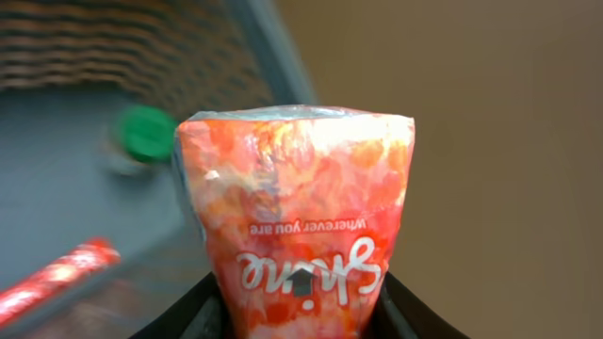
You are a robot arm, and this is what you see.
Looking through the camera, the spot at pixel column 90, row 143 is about 37.6 cm away.
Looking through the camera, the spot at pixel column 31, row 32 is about 27.0 cm away.
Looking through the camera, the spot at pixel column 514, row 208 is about 51.0 cm away.
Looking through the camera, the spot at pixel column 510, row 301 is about 58.2 cm away.
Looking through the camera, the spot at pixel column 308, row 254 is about 6.6 cm away.
